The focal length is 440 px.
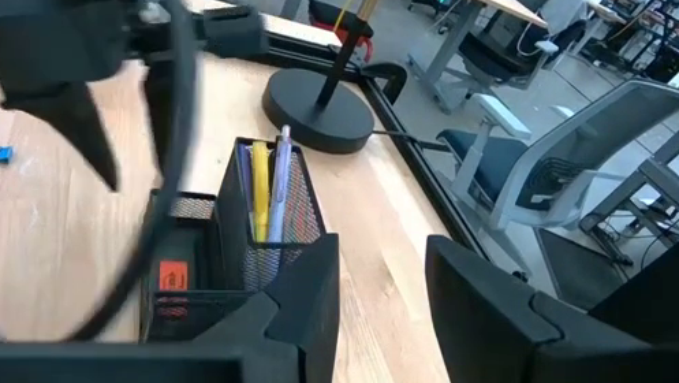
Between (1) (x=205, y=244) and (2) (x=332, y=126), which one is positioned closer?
(1) (x=205, y=244)

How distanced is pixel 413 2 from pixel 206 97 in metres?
4.656

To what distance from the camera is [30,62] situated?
0.569ft

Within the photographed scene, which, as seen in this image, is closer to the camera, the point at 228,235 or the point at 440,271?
the point at 440,271

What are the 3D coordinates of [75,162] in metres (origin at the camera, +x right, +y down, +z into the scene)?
(-0.226, -0.025, 0.372)

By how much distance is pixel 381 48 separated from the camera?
3265mm

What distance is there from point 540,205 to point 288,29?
1.218 metres

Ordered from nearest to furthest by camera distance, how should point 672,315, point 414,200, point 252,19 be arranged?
point 252,19 → point 414,200 → point 672,315

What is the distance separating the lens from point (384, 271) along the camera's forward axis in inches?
17.17

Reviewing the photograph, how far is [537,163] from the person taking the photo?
1468 millimetres

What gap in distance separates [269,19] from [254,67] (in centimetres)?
17.2

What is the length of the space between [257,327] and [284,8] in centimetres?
276.7

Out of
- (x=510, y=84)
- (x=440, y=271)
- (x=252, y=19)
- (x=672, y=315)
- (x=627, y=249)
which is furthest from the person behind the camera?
(x=510, y=84)

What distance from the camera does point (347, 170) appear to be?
0.532 m

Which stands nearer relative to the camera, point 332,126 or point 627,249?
point 332,126

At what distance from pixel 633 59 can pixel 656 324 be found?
4318mm

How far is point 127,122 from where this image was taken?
0.432 m

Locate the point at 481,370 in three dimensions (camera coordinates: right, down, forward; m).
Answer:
(0.024, 0.030, 0.075)

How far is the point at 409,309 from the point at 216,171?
0.229 m

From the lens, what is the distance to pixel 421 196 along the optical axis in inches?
21.91

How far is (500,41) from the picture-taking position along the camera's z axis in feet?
9.943

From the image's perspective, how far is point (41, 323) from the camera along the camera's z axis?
276 mm

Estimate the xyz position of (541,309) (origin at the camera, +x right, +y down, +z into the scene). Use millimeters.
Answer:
(31, 18, 67)
